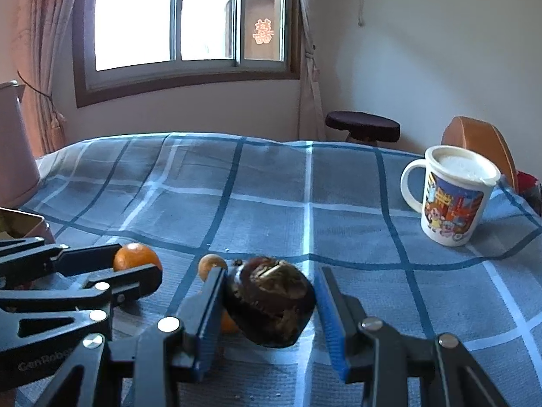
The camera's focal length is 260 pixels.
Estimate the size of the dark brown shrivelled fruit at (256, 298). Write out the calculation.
Physical size ≈ 3.9 cm
Opposite edges: (223, 290), (312, 313)
Size in the image = sqrt((312 - 223)^2 + (313 - 290)^2) = 92 px
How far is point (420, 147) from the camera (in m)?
2.054
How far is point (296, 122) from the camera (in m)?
2.389
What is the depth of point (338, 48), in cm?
213.4
